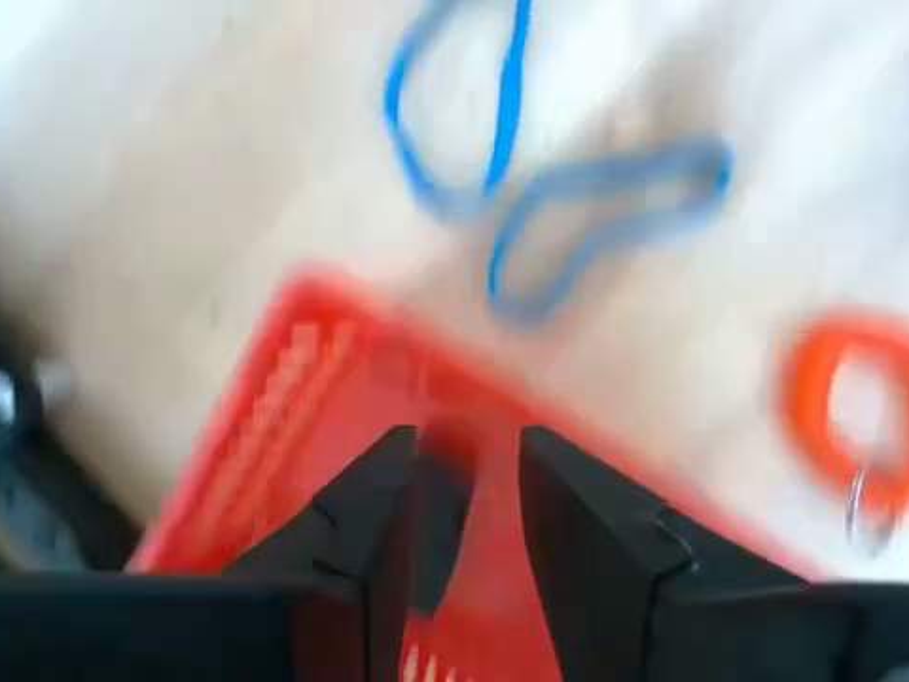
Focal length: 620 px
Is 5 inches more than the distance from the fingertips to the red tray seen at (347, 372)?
yes
